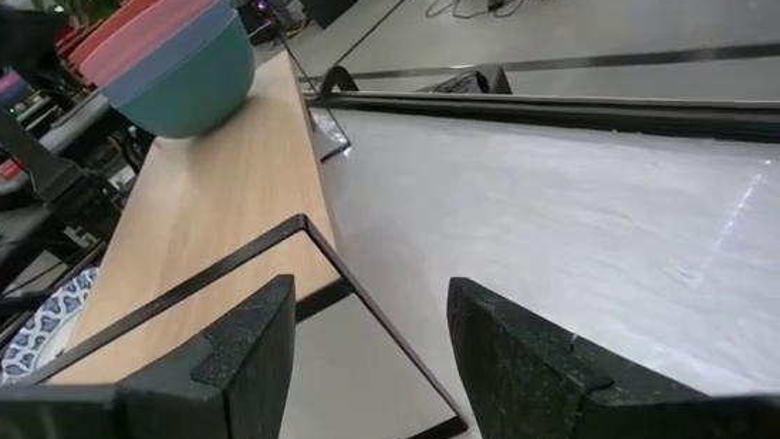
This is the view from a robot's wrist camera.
<question>how wide would u say the green bowl at (x=181, y=107) is</question>
<answer>approx. 0.072 metres</answer>
<question>Estimate the distance that separates the blue bowl at (x=169, y=56) and the green bowl at (x=181, y=107).</question>
<answer>approx. 0.050 metres</answer>
<question>What's the end-to-end length of the green bowl at (x=181, y=107)?</question>
<answer>approx. 0.133 metres</answer>
